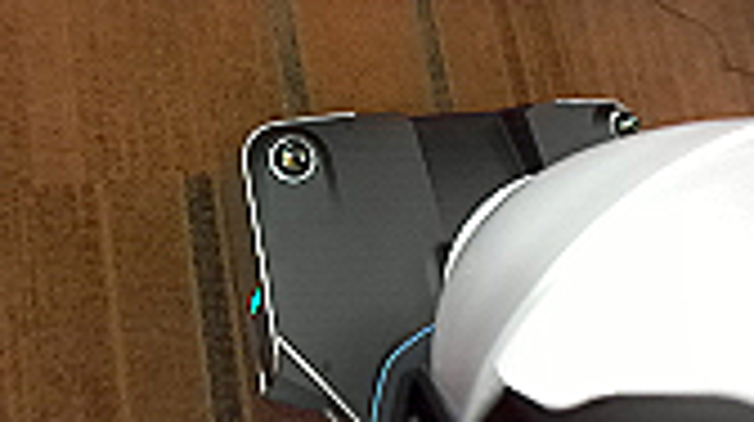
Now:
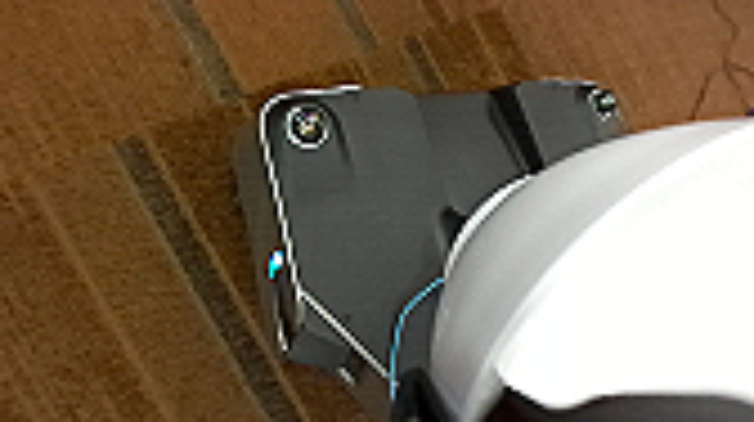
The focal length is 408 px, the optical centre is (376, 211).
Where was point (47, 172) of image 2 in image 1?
[117, 184]
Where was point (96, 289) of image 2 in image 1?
[115, 307]
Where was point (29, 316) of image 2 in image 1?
[47, 313]
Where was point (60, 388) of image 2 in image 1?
[44, 392]
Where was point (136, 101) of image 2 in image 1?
[220, 142]
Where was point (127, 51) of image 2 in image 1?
[228, 96]
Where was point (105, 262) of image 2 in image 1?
[133, 283]
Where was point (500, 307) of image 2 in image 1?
moved
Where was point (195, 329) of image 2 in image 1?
[188, 376]
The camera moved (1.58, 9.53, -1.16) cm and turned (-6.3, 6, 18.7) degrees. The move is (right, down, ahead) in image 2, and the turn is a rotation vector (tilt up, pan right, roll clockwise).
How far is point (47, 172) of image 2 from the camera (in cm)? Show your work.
Match in image 1: (117, 184)
Lens distortion: small
Corrected for the turn = (117, 184) rotated by (6.3, -6, -18.7) degrees = (51, 235)
Parallax in y = 235 − 172 = 63 px
Pixels from centre = 235 − 211 = 24 px
Depth = (focal length × move down − pixels from centre × move ahead) / parallax = (408 × 9.53 − 24 × (-1.16)) / 63 = (3888.24 − (-27.84)) / 63 = 3916.08 / 63 = 62.2 cm
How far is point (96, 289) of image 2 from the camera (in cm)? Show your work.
Match in image 1: (115, 307)
Lens distortion: small
Corrected for the turn = (115, 307) rotated by (6.3, -6, -18.7) degrees = (101, 354)
Parallax in y = 354 − 289 = 65 px
Pixels from centre = 354 − 211 = 143 px
Depth = (focal length × move down − pixels from centre × move ahead) / parallax = (408 × 9.53 − 143 × (-1.16)) / 65 = (3888.24 − (-165.88)) / 65 = 4054.12 / 65 = 62.4 cm
